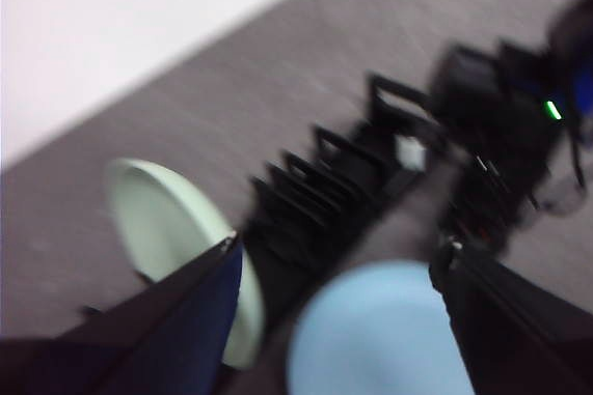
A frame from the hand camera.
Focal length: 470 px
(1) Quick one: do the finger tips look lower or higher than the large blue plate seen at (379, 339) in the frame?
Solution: higher
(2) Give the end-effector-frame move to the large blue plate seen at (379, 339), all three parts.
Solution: 37 mm to the right, then 250 mm down, then 240 mm forward
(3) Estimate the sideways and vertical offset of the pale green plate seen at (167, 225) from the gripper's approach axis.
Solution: 162 mm to the left, then 149 mm down
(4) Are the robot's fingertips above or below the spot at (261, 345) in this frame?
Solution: above
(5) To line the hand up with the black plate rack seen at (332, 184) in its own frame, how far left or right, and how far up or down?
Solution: 8 mm to the left, then 131 mm down
